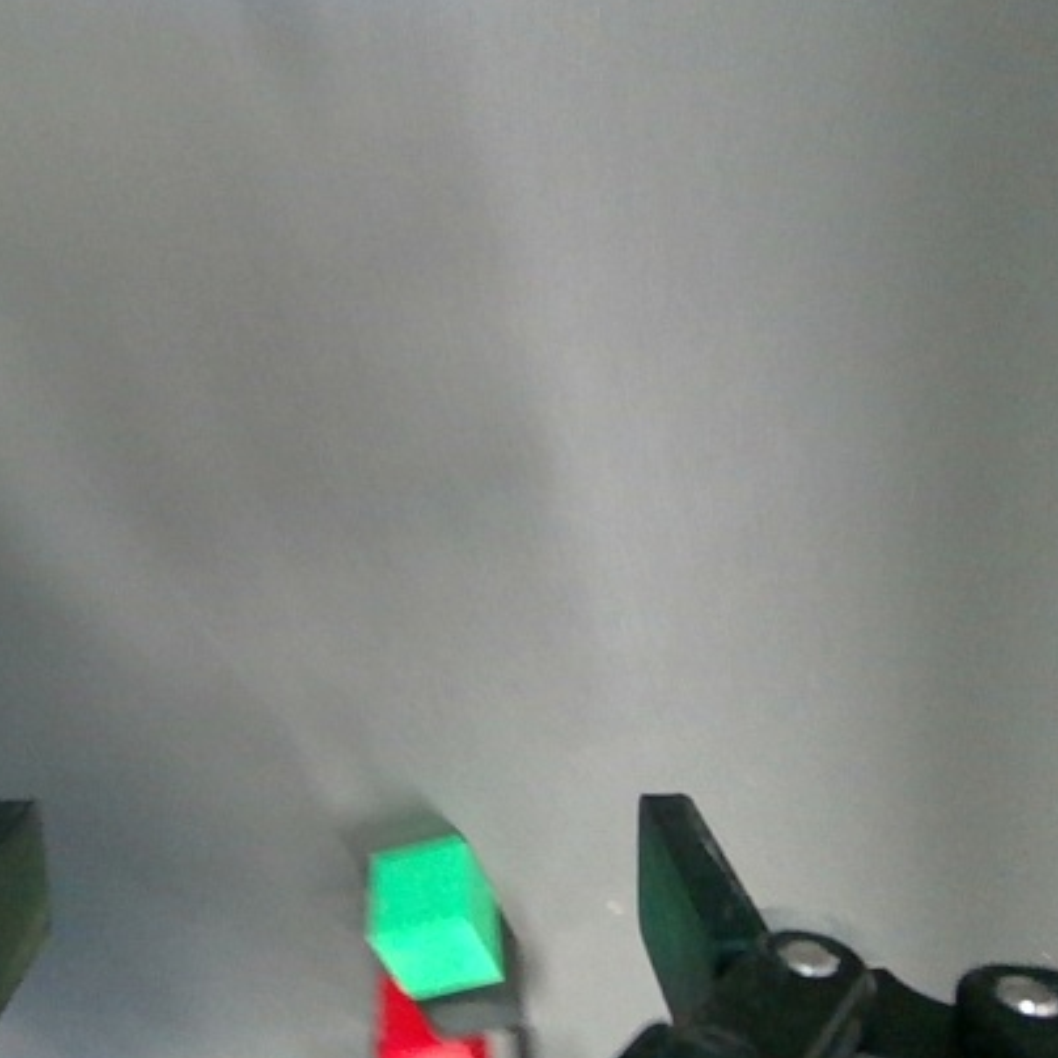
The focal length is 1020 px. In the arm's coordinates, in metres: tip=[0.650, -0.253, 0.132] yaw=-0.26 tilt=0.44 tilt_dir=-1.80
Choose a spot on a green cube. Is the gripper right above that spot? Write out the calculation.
Green cube: at (433, 925)
Spot straight below the gripper: (362, 456)
Gap right in the picture ≈ 0.018 m
Gap up in the picture ≈ -0.159 m
Picture right, in the arm's axes = (cos(yaw), sin(yaw)) = (cos(-0.26), sin(-0.26)) = (0.966, -0.257)
Picture up, in the arm's axes = (-sin(yaw), cos(yaw)) = (0.257, 0.966)
Move = gap right × picture right + gap up × picture up = 0.018 × (0.966, -0.257) + (-0.159) × (0.257, 0.966) = (-0.023, -0.158) m
Target = tip + move = (0.650, -0.253) + (-0.023, -0.158) = (0.627, -0.411) m
Length of the move = √((-0.023)² + (-0.158)²) = 0.160 m
Lined up (within 0.02 m)? 0.160 ≥ 0.02, so no
